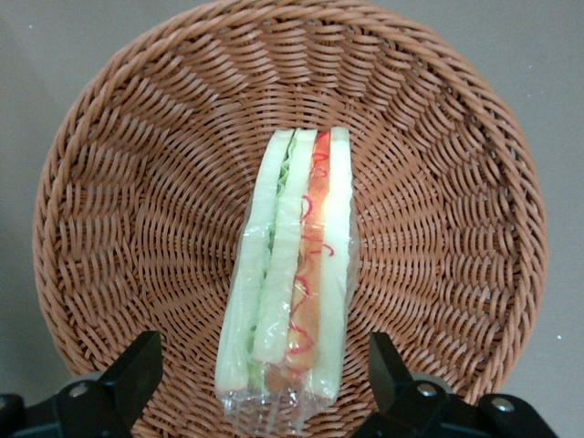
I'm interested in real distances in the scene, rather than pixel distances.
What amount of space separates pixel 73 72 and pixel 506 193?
0.290m

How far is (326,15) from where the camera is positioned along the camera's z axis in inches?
7.15

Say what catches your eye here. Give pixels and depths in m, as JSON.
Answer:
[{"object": "sandwich", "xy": [292, 274], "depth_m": 0.153}, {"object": "reddish-brown wicker basket", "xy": [119, 220], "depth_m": 0.237}]

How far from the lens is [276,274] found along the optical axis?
15.2 cm

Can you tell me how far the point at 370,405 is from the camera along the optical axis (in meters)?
0.242

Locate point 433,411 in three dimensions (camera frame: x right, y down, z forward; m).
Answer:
(0.038, 0.051, 0.095)

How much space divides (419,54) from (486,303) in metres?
0.150

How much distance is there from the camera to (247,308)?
0.143 metres

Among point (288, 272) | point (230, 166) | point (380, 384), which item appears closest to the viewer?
point (380, 384)

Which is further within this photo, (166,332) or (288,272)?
(166,332)

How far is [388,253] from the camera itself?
240 millimetres

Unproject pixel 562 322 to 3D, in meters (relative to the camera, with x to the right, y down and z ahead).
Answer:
(0.198, 0.073, 0.260)

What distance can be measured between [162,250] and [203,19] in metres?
0.146

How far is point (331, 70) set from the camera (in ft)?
0.704

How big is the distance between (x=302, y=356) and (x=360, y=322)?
12.7 centimetres

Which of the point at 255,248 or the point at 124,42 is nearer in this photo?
the point at 255,248

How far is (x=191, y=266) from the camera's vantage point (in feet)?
0.804

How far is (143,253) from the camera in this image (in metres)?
0.247
